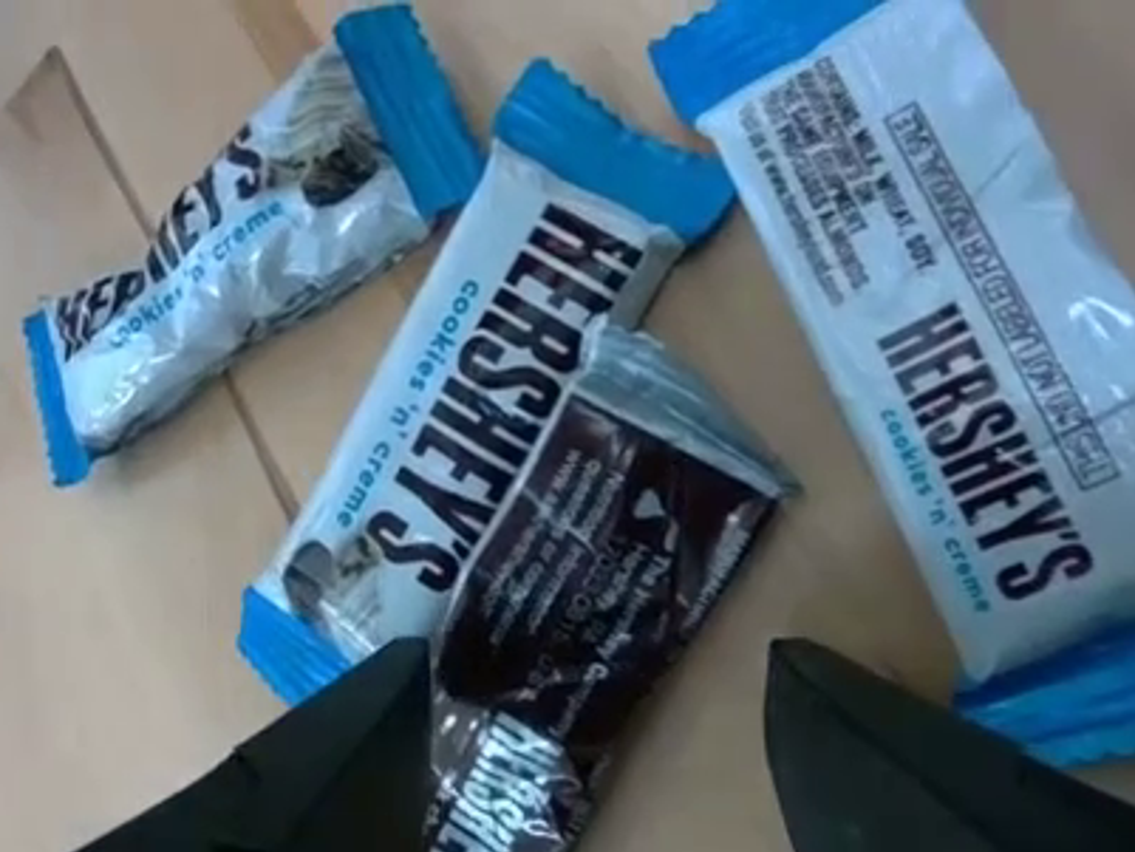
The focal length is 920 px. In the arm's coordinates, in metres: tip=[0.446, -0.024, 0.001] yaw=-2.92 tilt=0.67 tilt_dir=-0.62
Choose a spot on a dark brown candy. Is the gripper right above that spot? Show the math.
Dark brown candy: at (584, 578)
Where the gripper would land: (605, 678)
Gap right in the image ~ -0.001 m
Gap up in the image ~ 0.012 m
Image right, in the arm's axes = (cos(yaw), sin(yaw)) = (cos(-2.92), sin(-2.92)) = (-0.976, -0.220)
Image up, in the arm's axes = (-sin(yaw), cos(yaw)) = (0.220, -0.976)
Move = gap right * image right + gap up * image up = -0.001 * (-0.976, -0.220) + 0.012 * (0.220, -0.976) = (0.004, -0.011) m
New position = tip + move = (0.446, -0.024) + (0.004, -0.011) = (0.450, -0.035) m
Distance to move = sqrt(0.004**2 + (-0.011)**2) = 0.012 m
Lined up (within 0.02 m)? 0.012 < 0.02, so yes
